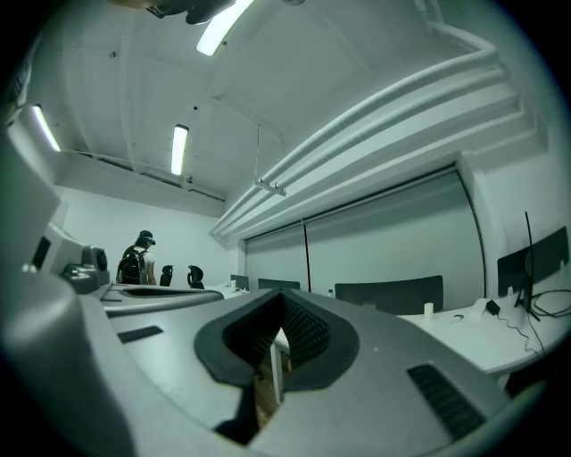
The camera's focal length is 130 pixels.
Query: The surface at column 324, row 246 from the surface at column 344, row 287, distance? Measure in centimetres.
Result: About 59.9cm.
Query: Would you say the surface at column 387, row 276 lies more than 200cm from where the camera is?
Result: no
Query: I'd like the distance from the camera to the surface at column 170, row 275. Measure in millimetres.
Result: It's 2070mm away.
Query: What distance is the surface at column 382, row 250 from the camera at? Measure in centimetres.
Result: Its depth is about 103.6cm.
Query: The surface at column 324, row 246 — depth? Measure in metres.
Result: 1.518m.
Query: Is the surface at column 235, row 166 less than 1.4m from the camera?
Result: no
